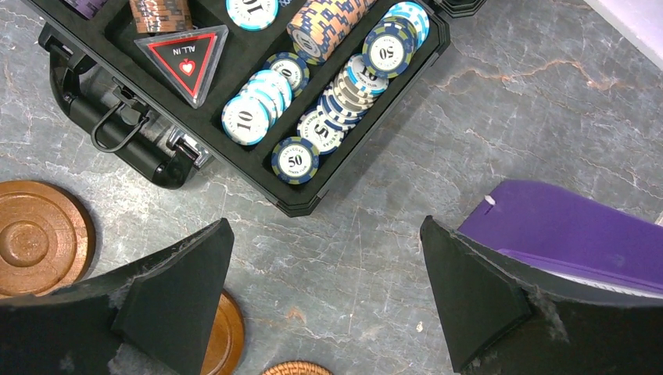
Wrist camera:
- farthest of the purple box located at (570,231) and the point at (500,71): point at (500,71)
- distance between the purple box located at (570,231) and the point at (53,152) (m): 0.426
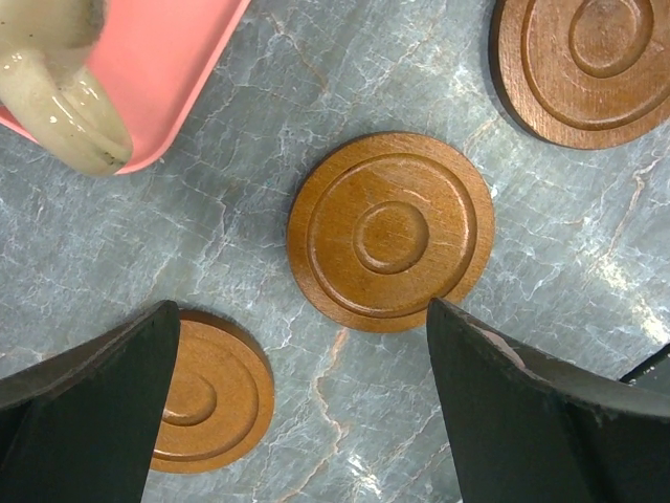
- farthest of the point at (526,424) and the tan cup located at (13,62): tan cup located at (13,62)
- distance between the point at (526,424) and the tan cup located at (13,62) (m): 0.164
